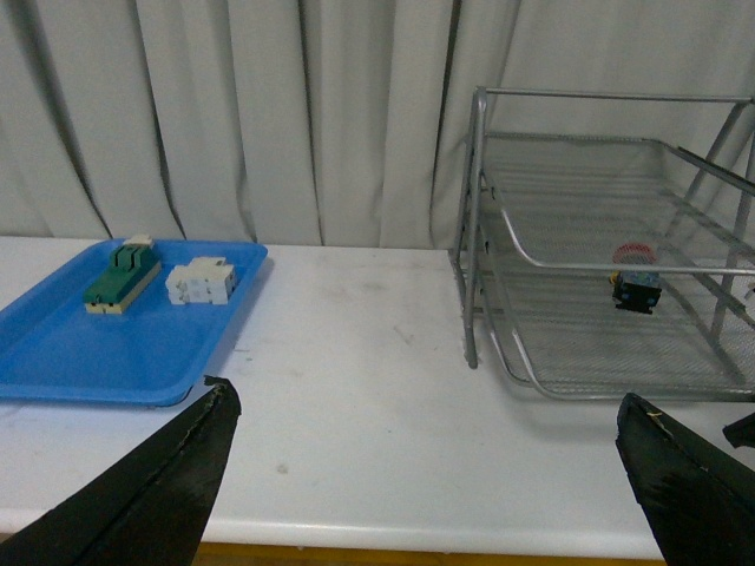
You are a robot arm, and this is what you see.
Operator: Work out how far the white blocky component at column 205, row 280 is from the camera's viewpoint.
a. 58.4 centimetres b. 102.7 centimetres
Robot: a
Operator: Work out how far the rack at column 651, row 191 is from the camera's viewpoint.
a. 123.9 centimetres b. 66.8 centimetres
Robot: b
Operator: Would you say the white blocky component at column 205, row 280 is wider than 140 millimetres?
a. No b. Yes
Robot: a
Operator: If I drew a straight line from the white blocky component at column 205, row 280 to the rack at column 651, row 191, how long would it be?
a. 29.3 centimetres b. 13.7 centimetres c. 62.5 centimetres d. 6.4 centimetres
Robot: c
